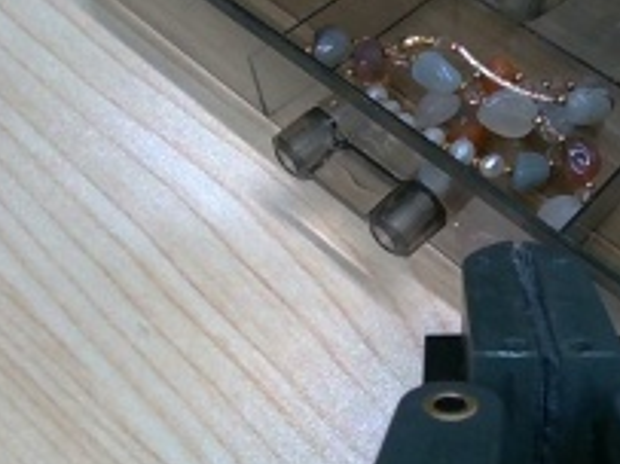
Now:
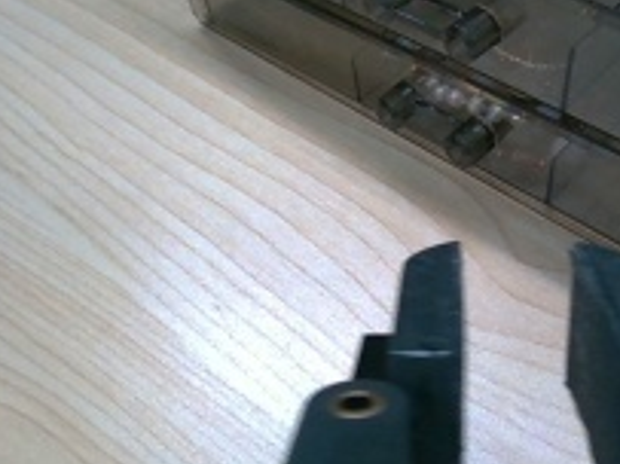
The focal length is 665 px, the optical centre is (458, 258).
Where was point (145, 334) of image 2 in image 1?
[40, 362]
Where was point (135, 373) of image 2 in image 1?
[21, 422]
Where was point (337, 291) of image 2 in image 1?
[310, 320]
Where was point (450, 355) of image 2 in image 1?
on the gripper
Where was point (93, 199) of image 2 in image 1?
out of view
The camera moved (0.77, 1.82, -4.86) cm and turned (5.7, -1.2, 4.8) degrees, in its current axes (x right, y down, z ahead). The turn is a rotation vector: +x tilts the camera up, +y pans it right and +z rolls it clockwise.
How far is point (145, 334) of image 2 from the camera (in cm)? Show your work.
Match in image 1: (40, 362)
Lens distortion: small
Without the rotation = (40, 362) rotated by (-5.7, 1.2, -4.8) degrees = (63, 464)
Shift in y = 464 - 334 = 130 px
Pixels from centre = 464 - 258 = 206 px
Depth = (focal length × move down - pixels from centre × move ahead) / shift = (665 × 1.82 - 206 × (-4.86)) / 130 = (1210.3 - (-1001.16)) / 130 = 2211.46 / 130 = 17.0 cm
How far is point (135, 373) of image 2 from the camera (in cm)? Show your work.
Match in image 1: (21, 422)
Lens distortion: small
Without the rotation = (21, 422) rotated by (-5.7, 1.2, -4.8) degrees = (45, 528)
Shift in y = 528 - 373 = 155 px
Pixels from centre = 528 - 258 = 270 px
Depth = (focal length × move down - pixels from centre × move ahead) / shift = (665 × 1.82 - 270 × (-4.86)) / 155 = (1210.3 - (-1312.2)) / 155 = 2522.5 / 155 = 16.3 cm
